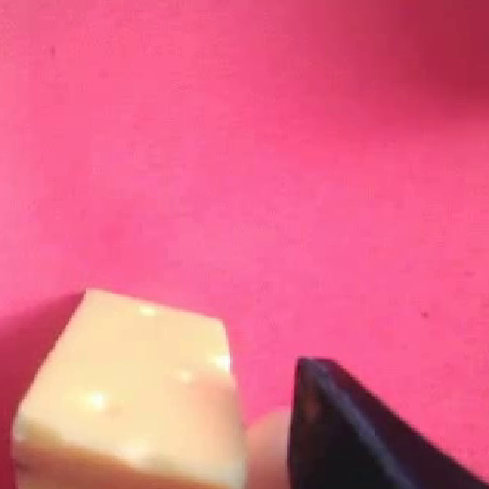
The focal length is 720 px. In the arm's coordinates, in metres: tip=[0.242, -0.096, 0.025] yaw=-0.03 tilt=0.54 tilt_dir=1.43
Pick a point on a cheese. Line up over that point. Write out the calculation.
Cheese: at (132, 440)
Spot straight below the gripper: (147, 407)
Error right in the image ~ -0.003 m
Error up in the image ~ -0.004 m
Image right, in the arm's axes = (cos(yaw), sin(yaw)) = (cos(-0.03), sin(-0.03)) = (1.000, -0.030)
Image up, in the arm's axes = (-sin(yaw), cos(yaw)) = (0.030, 1.000)
Move = error right * image right + error up * image up = -0.003 * (1.000, -0.030) + (-0.004) * (0.030, 1.000) = (-0.003, -0.004) m
Goal = tip + move = (0.242, -0.096) + (-0.003, -0.004) = (0.239, -0.100) m
Length of the move = sqrt((-0.003)**2 + (-0.004)**2) = 0.005 m
Lined up to begin with (within 0.02 m)? 0.005 < 0.02, so yes
